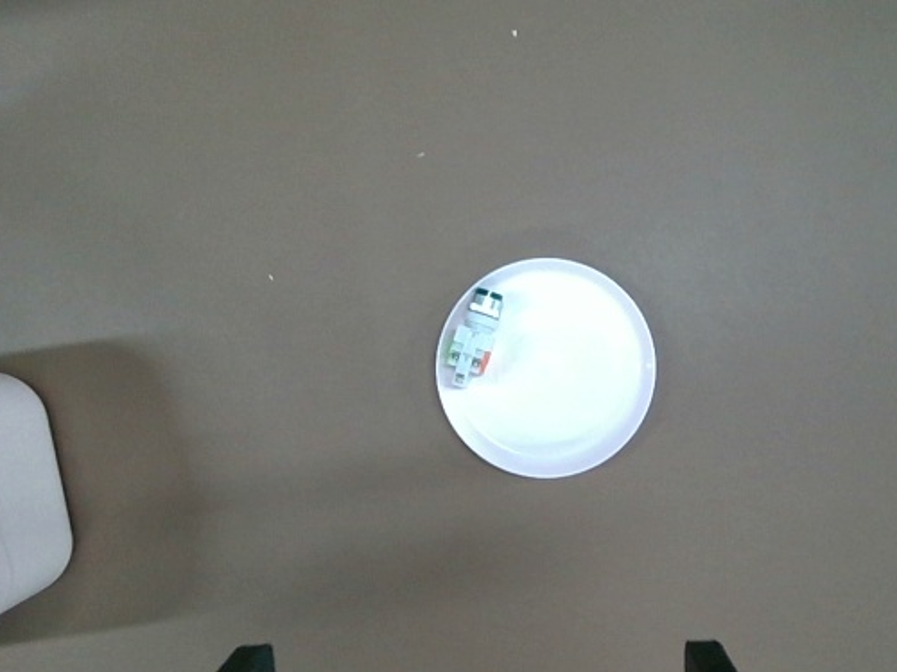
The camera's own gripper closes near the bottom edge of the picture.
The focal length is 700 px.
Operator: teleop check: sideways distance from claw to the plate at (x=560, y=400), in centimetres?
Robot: My estimate is 4.5 cm right.
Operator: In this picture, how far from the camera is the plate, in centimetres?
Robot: Close to 60.0 cm.
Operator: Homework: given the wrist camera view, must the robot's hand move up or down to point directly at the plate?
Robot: Shift up.
